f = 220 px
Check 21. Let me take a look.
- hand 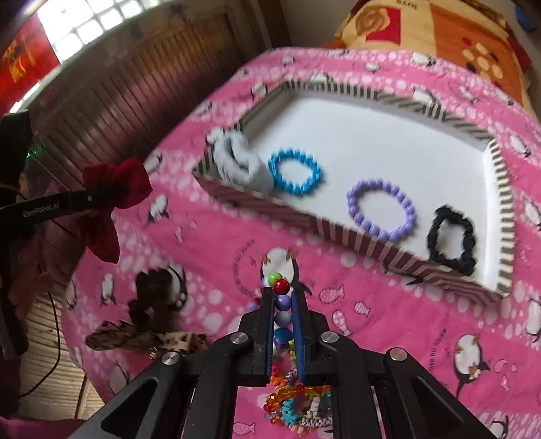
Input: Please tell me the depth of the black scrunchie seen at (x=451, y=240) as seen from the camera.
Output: About 0.152 metres
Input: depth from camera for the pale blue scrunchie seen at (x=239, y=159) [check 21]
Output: About 0.209 metres
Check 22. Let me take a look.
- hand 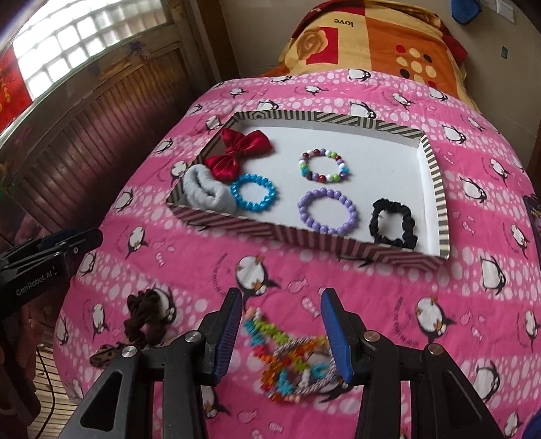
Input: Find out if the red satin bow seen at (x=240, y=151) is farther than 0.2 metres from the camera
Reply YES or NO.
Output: YES
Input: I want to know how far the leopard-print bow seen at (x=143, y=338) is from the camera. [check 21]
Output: About 0.161 metres
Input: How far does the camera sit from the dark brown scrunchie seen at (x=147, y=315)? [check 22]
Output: About 0.186 metres
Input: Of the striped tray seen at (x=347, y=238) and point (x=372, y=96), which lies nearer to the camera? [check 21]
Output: The striped tray seen at (x=347, y=238)
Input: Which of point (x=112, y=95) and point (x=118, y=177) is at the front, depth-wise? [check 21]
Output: Point (x=118, y=177)
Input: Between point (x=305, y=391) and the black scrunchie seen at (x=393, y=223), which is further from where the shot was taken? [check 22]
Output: The black scrunchie seen at (x=393, y=223)
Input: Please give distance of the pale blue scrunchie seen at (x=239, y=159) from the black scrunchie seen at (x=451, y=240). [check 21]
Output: About 0.217 metres
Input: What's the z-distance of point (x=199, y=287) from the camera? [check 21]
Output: About 0.195 metres
